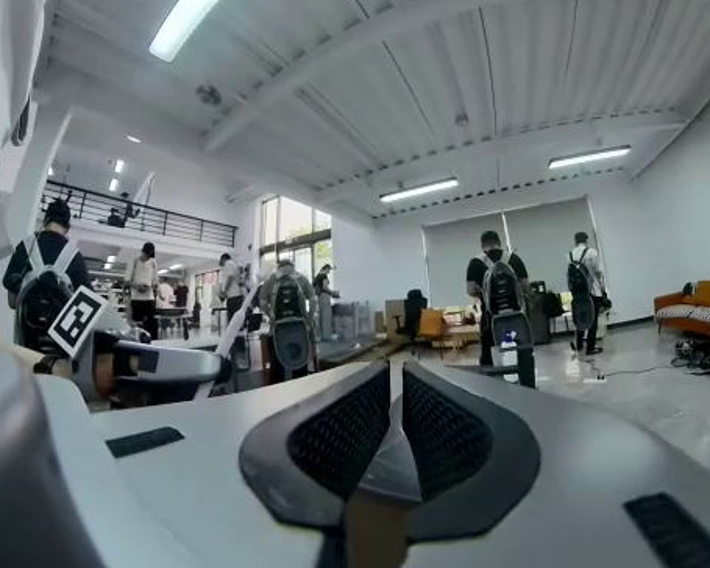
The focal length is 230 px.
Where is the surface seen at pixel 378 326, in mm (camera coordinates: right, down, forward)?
(490, 934, 5100)

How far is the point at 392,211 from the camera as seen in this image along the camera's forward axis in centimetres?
498.4

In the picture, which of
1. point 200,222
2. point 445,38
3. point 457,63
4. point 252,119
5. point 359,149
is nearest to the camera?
point 445,38

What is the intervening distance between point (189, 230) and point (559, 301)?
8.123m

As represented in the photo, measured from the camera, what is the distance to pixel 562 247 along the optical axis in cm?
336.8

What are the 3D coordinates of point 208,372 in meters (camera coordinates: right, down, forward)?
(-0.127, 0.078, 0.191)

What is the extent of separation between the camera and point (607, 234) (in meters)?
2.740

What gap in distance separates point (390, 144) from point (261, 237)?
4421 millimetres

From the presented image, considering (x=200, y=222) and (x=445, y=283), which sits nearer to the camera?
(x=445, y=283)

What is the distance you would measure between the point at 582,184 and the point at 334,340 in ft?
18.780

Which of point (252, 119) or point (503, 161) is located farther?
point (503, 161)

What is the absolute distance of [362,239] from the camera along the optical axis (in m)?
5.266

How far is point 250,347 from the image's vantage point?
10.416 feet

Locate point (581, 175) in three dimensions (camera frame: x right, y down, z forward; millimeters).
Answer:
(4213, -1926, 2868)

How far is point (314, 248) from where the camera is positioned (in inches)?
210.15

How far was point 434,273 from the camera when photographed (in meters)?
4.666

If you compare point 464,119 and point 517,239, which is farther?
point 517,239

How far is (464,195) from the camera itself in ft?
13.512

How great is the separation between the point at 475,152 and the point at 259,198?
5227 millimetres

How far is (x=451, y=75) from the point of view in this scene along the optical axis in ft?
4.657

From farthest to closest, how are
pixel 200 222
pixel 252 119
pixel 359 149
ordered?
pixel 200 222
pixel 359 149
pixel 252 119

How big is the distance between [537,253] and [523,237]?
415mm

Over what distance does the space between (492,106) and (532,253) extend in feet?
10.224
